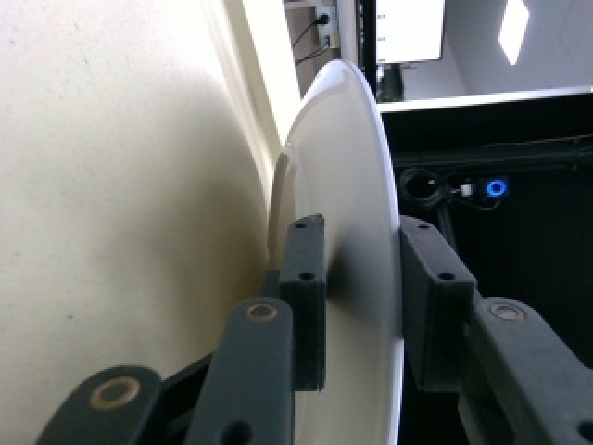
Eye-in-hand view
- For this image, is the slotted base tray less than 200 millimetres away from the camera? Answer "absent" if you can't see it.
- absent
- Check which of the point at column 197, row 240 and the point at column 37, row 401 is farther from the camera. Reply in plain English.
- It would be the point at column 197, row 240.
- What is the depth value of the plate? Reply in plain English. Answer "absent" if you can't see it.
- Maybe 118 millimetres.
- Estimate the distance between the camera and the point at column 10, row 162. Reply in plain English.
- Depth: 99 millimetres.
